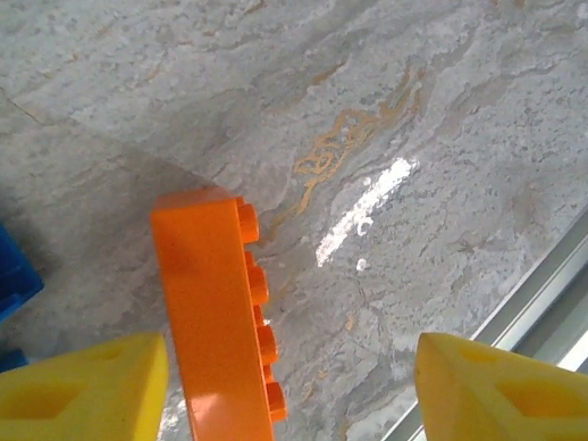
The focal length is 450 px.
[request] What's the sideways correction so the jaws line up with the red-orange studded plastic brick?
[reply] left by 0.018m
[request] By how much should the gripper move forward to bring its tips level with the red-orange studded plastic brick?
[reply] roughly 0.013m
